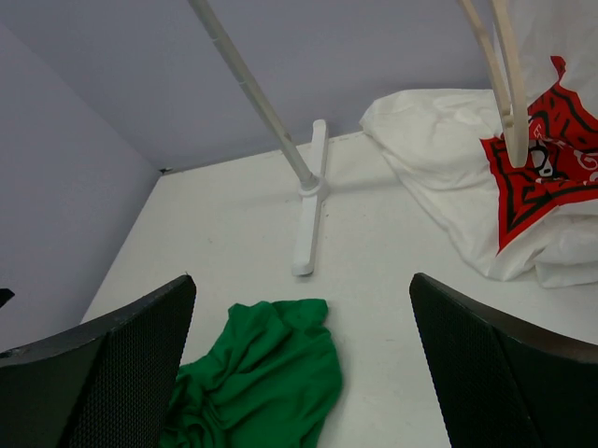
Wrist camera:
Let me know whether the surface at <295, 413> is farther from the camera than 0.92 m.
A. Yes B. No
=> B. No
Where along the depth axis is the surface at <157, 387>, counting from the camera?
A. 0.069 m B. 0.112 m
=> B. 0.112 m
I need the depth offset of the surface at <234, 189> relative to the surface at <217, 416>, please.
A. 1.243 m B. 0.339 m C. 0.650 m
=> B. 0.339 m
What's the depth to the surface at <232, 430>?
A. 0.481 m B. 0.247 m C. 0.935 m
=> A. 0.481 m
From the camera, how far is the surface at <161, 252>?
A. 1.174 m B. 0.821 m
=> B. 0.821 m
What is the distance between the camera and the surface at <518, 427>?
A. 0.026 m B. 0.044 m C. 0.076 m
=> C. 0.076 m
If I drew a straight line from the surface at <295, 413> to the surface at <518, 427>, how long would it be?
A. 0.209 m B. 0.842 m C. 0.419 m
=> C. 0.419 m
